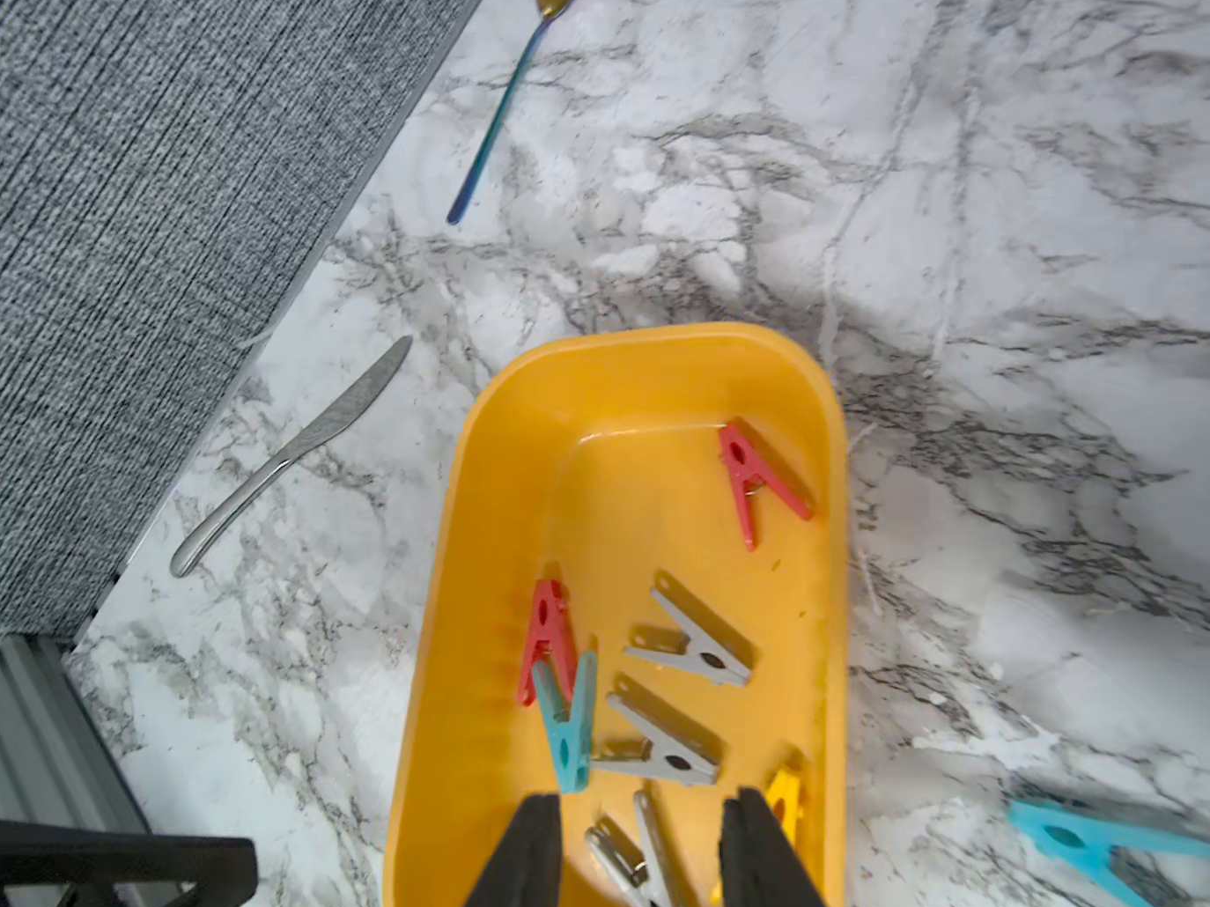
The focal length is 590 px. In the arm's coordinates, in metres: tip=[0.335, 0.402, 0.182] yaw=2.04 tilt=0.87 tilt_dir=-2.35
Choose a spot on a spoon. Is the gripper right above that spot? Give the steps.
Spoon: pixel (507, 101)
Going straight down, the gripper lands at: (782, 768)
Error right in the picture ≈ -0.157 m
Error up in the picture ≈ 0.394 m
Picture right, in the arm's axes = (cos(yaw), sin(yaw)) = (cos(2.04), sin(2.04)) = (-0.452, 0.892)
Picture up, in the arm's axes = (-sin(yaw), cos(yaw)) = (-0.892, -0.452)
Move = error right × picture right + error up × picture up = -0.157 × (-0.452, 0.892) + 0.394 × (-0.892, -0.452) = (-0.280, -0.318) m
Target = tip + move = (0.335, 0.402) + (-0.280, -0.318) = (0.055, 0.084) m
Length of the move = √((-0.280)² + (-0.318)²) = 0.424 m
Lined up (within 0.02 m)? 0.424 ≥ 0.02, so no
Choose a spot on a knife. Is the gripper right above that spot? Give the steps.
Knife: pixel (292, 453)
Going straight down, the gripper lands at: (782, 768)
Error right in the picture ≈ -0.309 m
Error up in the picture ≈ 0.173 m
Picture right, in the arm's axes = (cos(yaw), sin(yaw)) = (cos(2.04), sin(2.04)) = (-0.452, 0.892)
Picture up, in the arm's axes = (-sin(yaw), cos(yaw)) = (-0.892, -0.452)
Move = error right × picture right + error up × picture up = -0.309 × (-0.452, 0.892) + 0.173 × (-0.892, -0.452) = (-0.015, -0.354) m
Target = tip + move = (0.335, 0.402) + (-0.015, -0.354) = (0.320, 0.048) m
Length of the move = √((-0.015)² + (-0.354)²) = 0.354 m
Lined up (within 0.02 m)? 0.354 ≥ 0.02, so no
